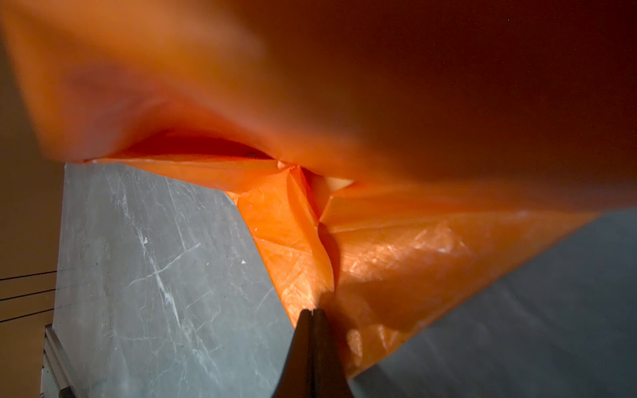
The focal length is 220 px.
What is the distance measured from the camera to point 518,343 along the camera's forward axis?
0.208ft

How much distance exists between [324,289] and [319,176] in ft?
0.147

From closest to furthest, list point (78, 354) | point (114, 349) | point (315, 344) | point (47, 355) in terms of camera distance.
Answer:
point (315, 344)
point (114, 349)
point (78, 354)
point (47, 355)

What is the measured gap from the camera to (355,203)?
0.088 m

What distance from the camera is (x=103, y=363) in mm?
257

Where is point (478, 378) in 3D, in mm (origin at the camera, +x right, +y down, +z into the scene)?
(51, 52, 68)

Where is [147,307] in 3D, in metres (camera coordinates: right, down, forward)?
(-0.146, 0.095, 0.199)

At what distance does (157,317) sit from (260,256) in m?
0.137

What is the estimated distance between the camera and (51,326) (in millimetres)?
458

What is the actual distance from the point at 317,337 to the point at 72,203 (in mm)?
528

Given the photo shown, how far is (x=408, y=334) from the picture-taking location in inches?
3.10

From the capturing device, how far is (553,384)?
59 mm

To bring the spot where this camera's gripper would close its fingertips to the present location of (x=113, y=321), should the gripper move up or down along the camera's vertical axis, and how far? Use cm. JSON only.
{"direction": "down", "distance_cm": 8.1}

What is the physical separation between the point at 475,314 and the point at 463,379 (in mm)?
20

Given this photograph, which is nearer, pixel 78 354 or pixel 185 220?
pixel 185 220

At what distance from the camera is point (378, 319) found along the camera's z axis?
3.31 inches

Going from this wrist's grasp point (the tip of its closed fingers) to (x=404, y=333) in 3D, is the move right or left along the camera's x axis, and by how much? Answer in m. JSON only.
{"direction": "right", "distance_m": 0.032}

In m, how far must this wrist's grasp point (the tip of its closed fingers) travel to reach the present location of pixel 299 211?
0.044

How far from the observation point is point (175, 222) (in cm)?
17.9

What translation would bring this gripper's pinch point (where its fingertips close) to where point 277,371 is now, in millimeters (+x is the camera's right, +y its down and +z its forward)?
(-18, 32, 17)

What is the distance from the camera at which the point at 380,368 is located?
84 mm

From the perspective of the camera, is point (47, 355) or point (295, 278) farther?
point (47, 355)

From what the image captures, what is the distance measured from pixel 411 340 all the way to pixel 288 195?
0.233 ft

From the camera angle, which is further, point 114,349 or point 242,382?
point 114,349

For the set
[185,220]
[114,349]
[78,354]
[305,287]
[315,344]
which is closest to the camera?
[315,344]

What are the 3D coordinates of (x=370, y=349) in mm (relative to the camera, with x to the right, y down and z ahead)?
(22, 55, 85)
